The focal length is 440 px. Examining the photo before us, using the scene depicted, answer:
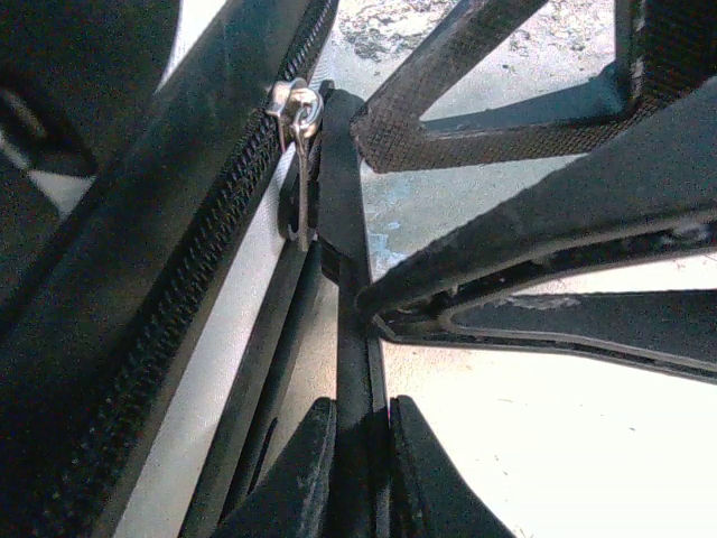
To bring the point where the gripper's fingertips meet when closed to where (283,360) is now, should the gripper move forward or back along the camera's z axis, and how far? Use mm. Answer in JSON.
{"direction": "forward", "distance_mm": 60}

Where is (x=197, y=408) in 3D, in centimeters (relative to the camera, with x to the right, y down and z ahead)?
(-3.4, 2.9, 9.1)

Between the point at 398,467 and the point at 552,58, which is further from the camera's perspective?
the point at 552,58

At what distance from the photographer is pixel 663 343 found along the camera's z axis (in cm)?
7.0

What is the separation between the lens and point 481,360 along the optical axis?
16.2 centimetres

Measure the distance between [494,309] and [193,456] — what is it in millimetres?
70

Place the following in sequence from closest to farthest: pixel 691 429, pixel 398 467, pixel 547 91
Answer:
pixel 398 467, pixel 691 429, pixel 547 91

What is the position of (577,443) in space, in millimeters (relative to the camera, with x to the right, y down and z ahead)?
(74, 59, 147)

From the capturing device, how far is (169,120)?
0.067 m

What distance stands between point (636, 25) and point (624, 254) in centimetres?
6.5

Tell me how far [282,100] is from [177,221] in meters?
0.042

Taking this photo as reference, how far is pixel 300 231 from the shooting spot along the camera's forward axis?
121 mm

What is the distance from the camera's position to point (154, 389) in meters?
0.069

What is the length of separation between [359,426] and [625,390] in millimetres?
121

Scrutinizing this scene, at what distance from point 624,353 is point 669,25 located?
0.066m

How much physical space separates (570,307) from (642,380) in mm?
111

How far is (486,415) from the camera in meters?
0.153

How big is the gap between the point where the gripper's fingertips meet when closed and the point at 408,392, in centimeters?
6.5

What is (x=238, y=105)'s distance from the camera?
0.278 feet

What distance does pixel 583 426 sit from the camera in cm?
14.9

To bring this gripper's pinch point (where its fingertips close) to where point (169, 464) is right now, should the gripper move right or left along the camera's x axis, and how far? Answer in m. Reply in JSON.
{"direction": "left", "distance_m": 0.037}

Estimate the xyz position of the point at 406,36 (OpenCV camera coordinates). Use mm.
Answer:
(27, -137, 255)

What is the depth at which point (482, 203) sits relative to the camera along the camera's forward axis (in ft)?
0.642

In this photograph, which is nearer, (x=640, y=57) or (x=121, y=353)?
(x=121, y=353)

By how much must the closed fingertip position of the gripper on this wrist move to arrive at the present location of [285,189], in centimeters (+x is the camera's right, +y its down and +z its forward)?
(-2.0, -5.4, 1.8)

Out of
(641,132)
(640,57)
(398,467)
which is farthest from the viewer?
(640,57)

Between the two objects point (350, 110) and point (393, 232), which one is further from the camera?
point (393, 232)
